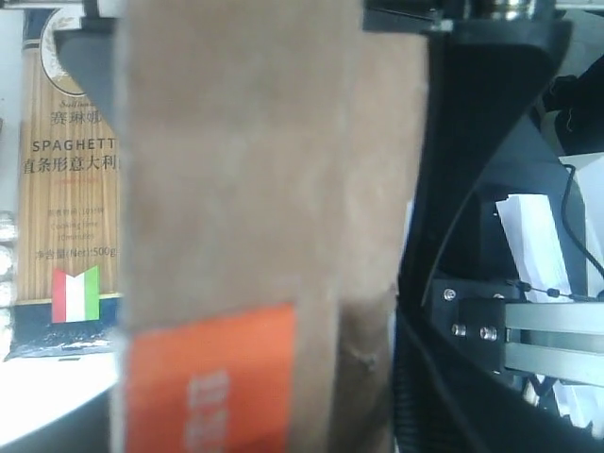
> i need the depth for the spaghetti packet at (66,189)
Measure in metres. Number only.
0.333
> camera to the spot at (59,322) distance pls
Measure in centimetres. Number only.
31.4
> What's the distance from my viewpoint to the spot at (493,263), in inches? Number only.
18.4
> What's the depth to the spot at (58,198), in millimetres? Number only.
331
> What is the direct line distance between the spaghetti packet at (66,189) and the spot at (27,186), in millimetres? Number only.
27
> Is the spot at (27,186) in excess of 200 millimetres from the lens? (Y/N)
Y
